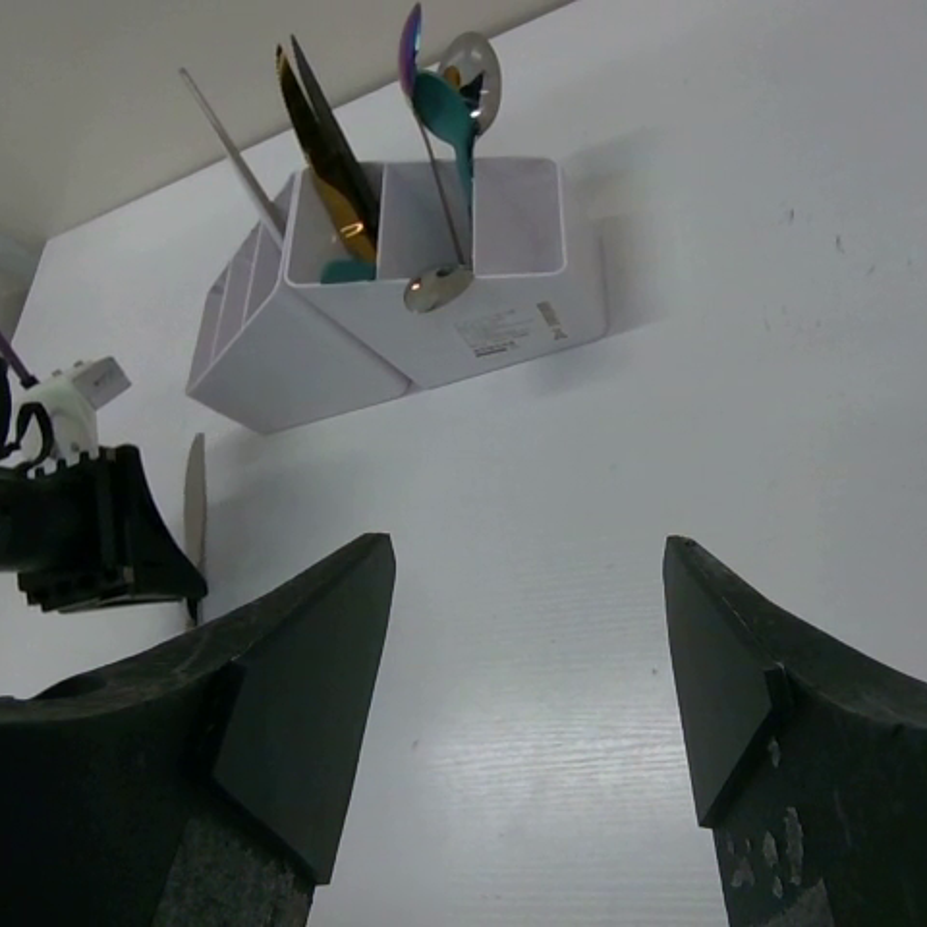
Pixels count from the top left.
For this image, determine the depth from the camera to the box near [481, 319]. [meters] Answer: 0.455 metres
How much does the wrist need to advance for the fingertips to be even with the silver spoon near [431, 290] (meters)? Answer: 0.249 metres
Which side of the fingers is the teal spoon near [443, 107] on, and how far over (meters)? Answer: 0.061 metres to the left
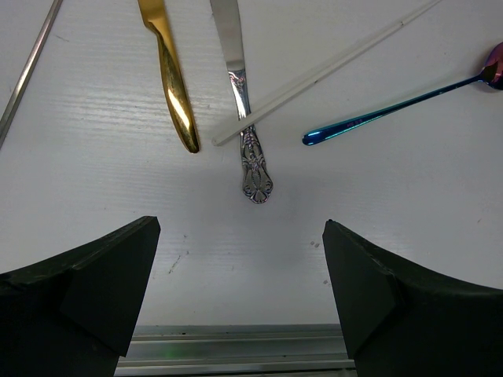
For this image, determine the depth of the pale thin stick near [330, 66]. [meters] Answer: 0.255 metres
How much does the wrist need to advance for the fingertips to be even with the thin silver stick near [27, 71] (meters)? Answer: 0.136 metres
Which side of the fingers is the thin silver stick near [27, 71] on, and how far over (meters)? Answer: 0.166 metres to the left
